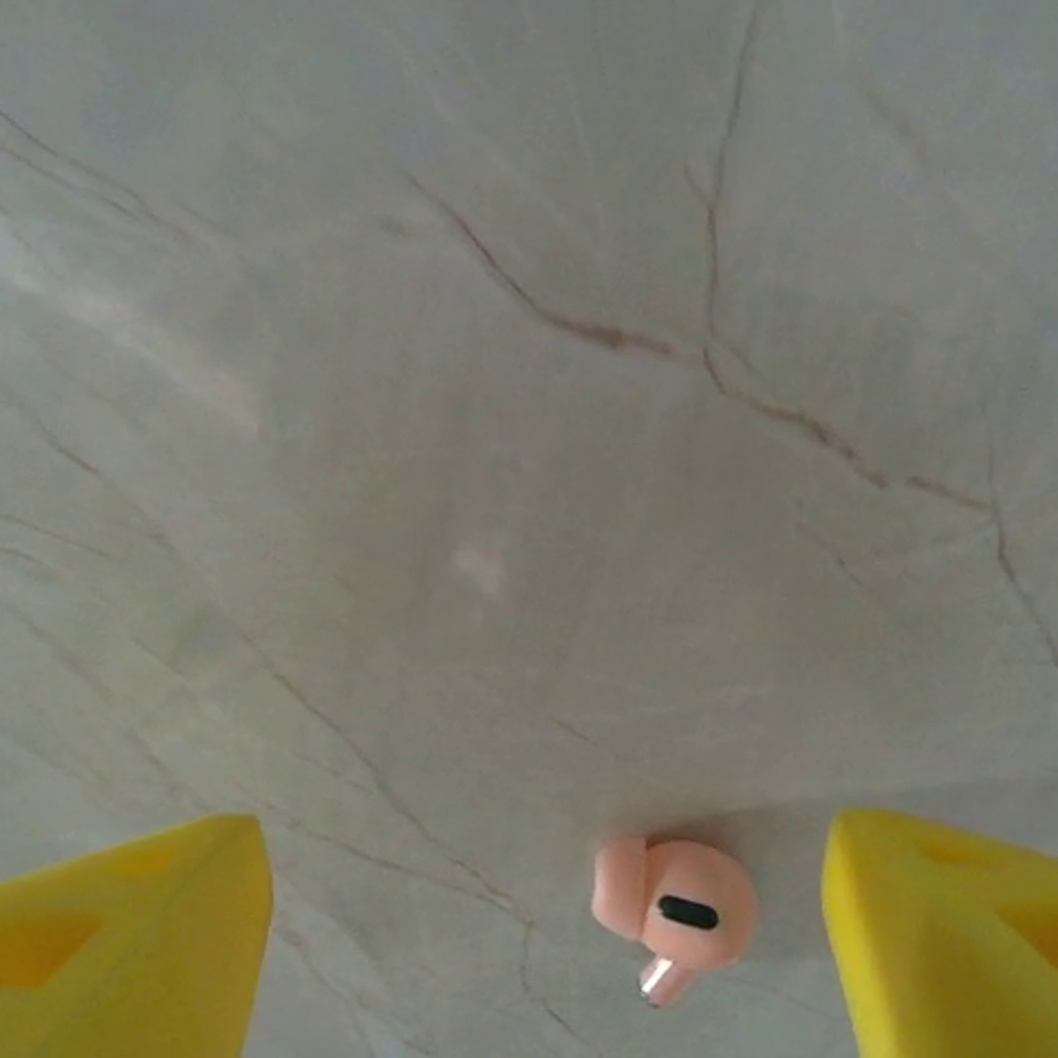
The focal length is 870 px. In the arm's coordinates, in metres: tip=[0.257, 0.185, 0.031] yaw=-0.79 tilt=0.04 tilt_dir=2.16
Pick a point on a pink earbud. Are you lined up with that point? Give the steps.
Pink earbud: pixel (679, 898)
Going straight down, the gripper lands at: (548, 734)
Offset right in the image ≈ 0.017 m
Offset up in the image ≈ -0.020 m
Image right, in the arm's axes = (cos(yaw), sin(yaw)) = (cos(-0.79), sin(-0.79)) = (0.704, -0.710)
Image up, in the arm's axes = (-sin(yaw), cos(yaw)) = (0.710, 0.704)
Move = offset right × image right + offset up × image up = 0.017 × (0.704, -0.710) + (-0.020) × (0.710, 0.704) = (-0.002, -0.026) m
New position = tip + move = (0.257, 0.185) + (-0.002, -0.026) = (0.255, 0.159) m
Distance to move = √((-0.002)² + (-0.026)²) = 0.026 m
Lined up (within 0.02 m)? 0.026 ≥ 0.02, so no
